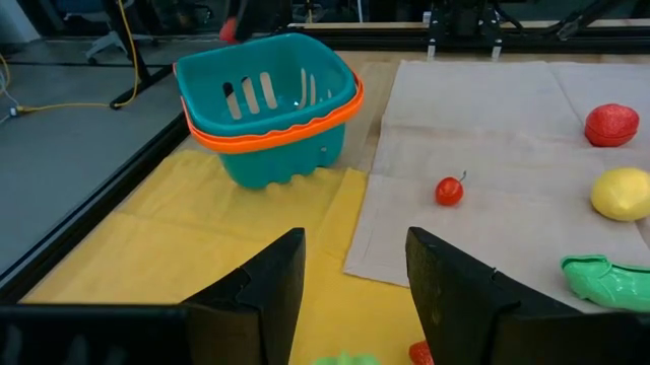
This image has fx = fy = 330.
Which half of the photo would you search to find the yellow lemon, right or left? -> right
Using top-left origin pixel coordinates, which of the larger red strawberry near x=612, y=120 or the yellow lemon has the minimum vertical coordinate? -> the larger red strawberry
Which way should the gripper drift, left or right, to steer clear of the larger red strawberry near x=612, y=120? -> left
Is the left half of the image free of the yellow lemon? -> yes
